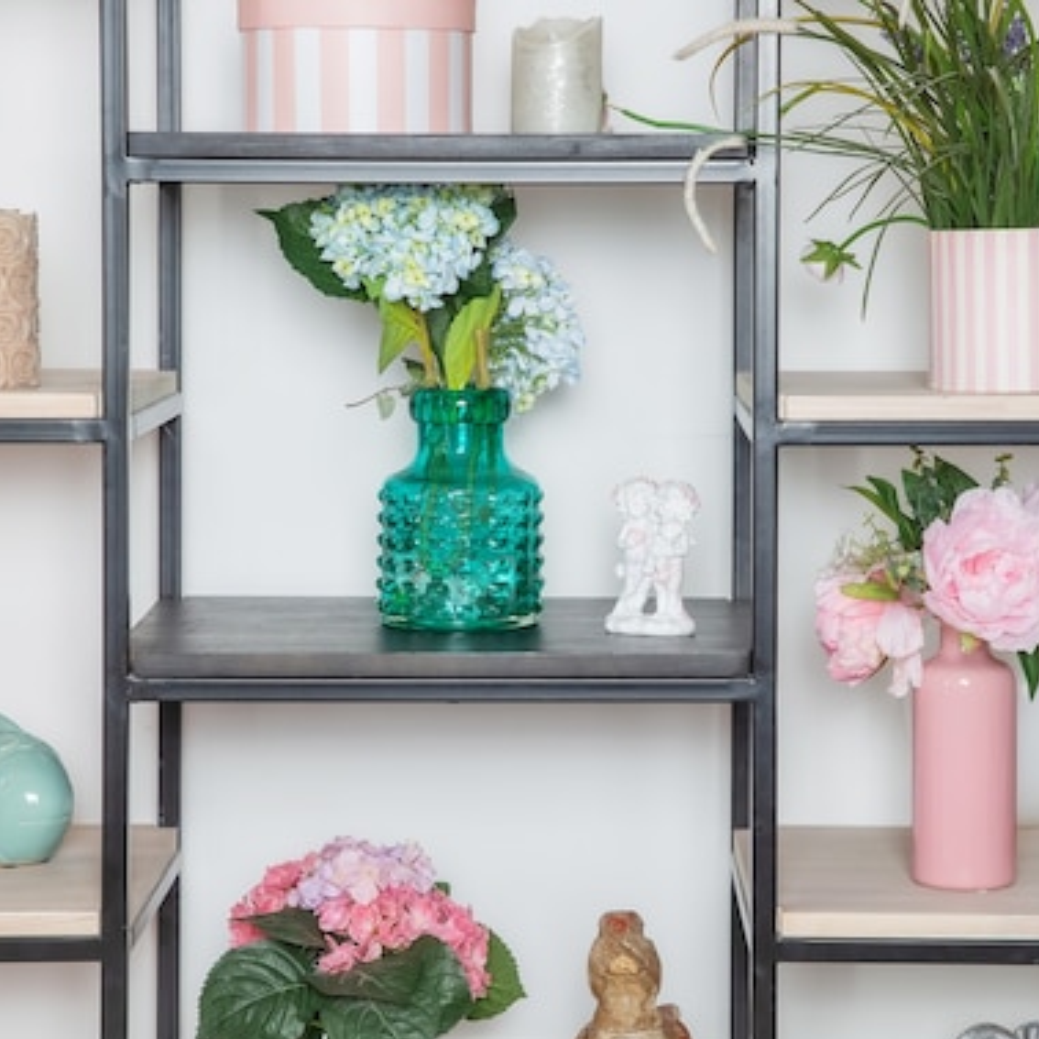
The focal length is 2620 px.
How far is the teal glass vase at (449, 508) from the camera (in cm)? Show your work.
Endpoints: (459, 390), (459, 631)
Real size: about 23.4 cm
Size in the image = 631 - 390 = 241 px
Distance = focal length * real size / size in the image = 2620 * 23.4 / 241 = 254.4 cm
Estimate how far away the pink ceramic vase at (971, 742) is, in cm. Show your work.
Endpoints: (956, 631), (954, 891)
Real size: about 24.2 cm
Size in the image = sqrt((956 - 954)^2 + (891 - 631)^2) = 260 px
Distance = focal length * real size / size in the image = 2620 * 24.2 / 260 = 243.9 cm
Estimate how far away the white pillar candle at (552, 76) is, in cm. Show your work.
Endpoints: (557, 17), (557, 135)
Real size: about 10.9 cm
Size in the image = 135 - 17 = 118 px
Distance = focal length * real size / size in the image = 2620 * 10.9 / 118 = 242.0 cm
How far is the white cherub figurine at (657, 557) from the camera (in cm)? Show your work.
Endpoints: (655, 479), (649, 636)
Real size: about 14.9 cm
Size in the image = sqrt((655 - 649)^2 + (636 - 479)^2) = 157 px
Distance = focal length * real size / size in the image = 2620 * 14.9 / 157 = 248.6 cm
